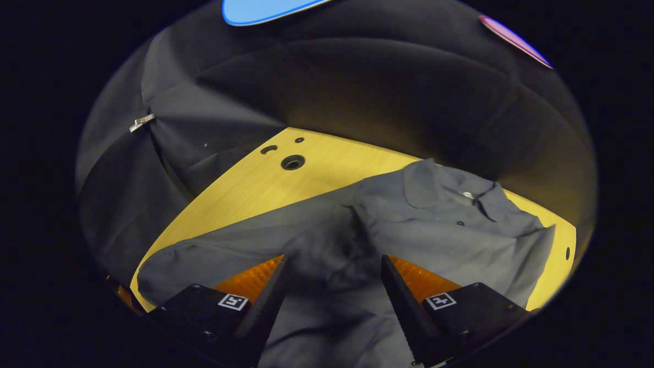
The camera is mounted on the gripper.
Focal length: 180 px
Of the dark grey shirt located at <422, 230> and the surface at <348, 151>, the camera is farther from the surface at <348, 151>.
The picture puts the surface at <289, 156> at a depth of 15.6 in.
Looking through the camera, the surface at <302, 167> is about 14.2 in away.
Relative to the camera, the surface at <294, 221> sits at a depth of 9.8 in.
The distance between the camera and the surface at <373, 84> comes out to 8.7 in.
